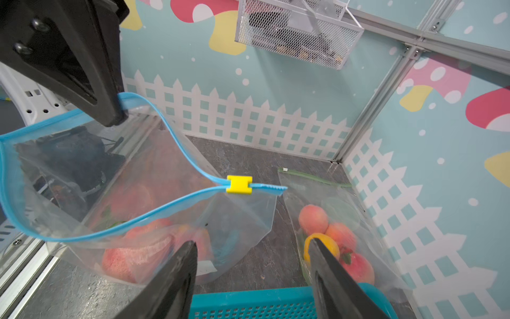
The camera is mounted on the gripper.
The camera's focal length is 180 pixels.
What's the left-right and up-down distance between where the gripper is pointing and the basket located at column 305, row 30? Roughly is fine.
11 centimetres right; 14 centimetres up
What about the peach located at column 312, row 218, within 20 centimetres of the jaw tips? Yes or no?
no
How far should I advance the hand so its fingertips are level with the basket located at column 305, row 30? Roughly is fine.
roughly 36 centimetres
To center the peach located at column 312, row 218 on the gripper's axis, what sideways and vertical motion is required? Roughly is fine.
15 centimetres right; 24 centimetres down
